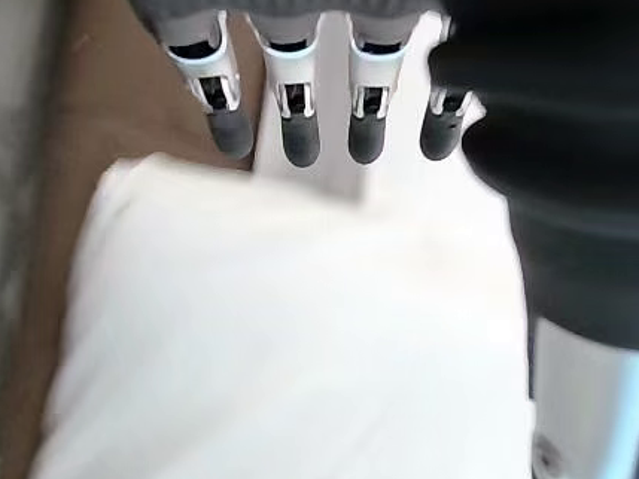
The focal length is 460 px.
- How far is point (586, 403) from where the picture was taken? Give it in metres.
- about 0.073 m
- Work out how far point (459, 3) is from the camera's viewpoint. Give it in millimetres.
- about 61 mm
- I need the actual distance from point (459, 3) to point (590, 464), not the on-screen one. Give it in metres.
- about 0.074 m
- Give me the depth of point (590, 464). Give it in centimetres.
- about 7.6 cm
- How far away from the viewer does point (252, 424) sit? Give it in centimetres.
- about 34.3 cm
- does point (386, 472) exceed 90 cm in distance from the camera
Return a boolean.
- false
